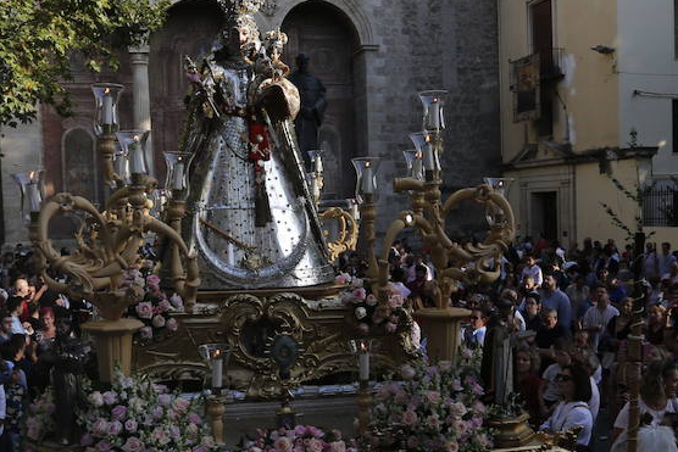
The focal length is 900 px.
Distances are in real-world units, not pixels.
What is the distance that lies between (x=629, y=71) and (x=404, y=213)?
1993 centimetres

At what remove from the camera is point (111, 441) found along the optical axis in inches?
181

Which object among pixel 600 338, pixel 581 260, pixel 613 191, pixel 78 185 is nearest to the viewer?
pixel 600 338

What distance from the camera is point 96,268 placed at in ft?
16.9

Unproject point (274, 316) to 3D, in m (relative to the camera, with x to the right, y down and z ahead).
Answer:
(-0.45, 0.63, 6.20)

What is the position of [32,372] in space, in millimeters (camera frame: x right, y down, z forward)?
(-2605, 1247, 7529)

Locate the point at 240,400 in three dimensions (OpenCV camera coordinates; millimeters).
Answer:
(-664, 1180, 6016)

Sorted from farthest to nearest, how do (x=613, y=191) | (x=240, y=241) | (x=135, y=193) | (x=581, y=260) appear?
1. (x=613, y=191)
2. (x=581, y=260)
3. (x=240, y=241)
4. (x=135, y=193)

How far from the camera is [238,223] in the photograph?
22.4 ft

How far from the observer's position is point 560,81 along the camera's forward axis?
2659cm

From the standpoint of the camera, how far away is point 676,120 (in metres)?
24.4

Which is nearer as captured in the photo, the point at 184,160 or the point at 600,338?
the point at 184,160

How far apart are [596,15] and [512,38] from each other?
5561mm

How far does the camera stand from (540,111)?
2772cm

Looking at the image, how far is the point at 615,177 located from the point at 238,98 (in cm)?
1869

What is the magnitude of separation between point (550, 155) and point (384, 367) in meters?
21.8

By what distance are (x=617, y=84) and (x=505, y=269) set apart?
10616mm

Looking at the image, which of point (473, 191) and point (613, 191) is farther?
point (613, 191)

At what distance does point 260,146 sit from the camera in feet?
22.8

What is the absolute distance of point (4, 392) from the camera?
7.80 m

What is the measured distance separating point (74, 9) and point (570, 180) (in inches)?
562

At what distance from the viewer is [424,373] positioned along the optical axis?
536 cm

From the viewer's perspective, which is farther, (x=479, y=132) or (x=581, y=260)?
(x=479, y=132)
